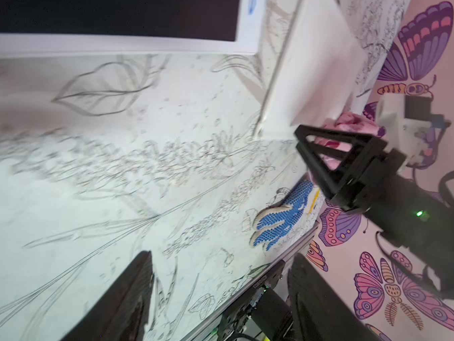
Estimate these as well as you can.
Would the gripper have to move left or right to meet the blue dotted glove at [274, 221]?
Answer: right
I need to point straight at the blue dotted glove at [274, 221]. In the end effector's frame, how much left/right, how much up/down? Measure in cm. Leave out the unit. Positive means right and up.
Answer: [8.0, -17.9]
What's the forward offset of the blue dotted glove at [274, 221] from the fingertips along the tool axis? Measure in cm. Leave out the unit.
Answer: 19.3
